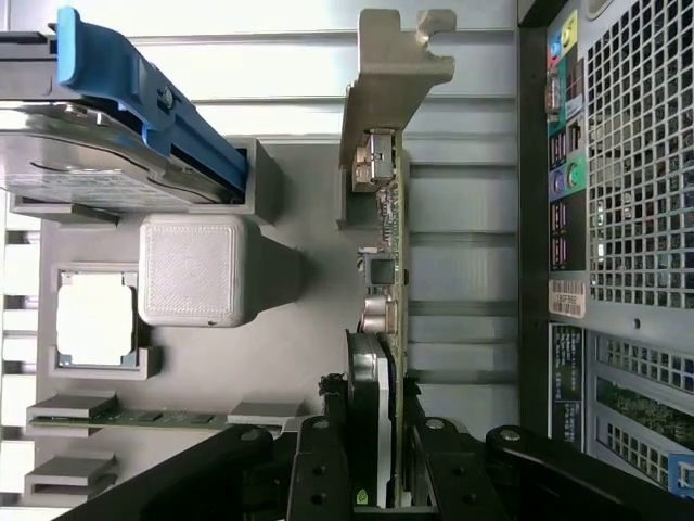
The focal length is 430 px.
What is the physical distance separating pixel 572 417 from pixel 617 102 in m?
0.156

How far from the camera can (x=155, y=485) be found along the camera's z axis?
80 mm

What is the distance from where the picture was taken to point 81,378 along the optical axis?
0.814ft

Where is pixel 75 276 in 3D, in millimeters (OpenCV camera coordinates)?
(-152, 6, 237)

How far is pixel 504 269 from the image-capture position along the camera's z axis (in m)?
0.246

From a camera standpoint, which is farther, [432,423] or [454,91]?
[454,91]

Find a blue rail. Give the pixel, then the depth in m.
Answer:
[141,99], 0.108 m

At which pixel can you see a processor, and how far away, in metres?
(95, 319), 0.235 metres

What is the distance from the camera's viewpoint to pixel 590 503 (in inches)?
3.21

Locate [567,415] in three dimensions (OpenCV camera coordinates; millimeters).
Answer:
(118, 79, 224)

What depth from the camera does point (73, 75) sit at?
0.089m

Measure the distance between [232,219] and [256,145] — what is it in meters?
0.114

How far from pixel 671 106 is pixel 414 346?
16.3 cm

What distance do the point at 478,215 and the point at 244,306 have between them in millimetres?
178

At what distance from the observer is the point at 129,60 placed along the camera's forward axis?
10.2cm

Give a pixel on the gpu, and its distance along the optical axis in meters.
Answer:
[386,282], 0.139 meters

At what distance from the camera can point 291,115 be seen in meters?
0.255

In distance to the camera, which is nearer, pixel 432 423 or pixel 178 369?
pixel 432 423

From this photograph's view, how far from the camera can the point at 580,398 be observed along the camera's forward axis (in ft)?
0.734

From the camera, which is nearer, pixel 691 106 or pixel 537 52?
pixel 691 106
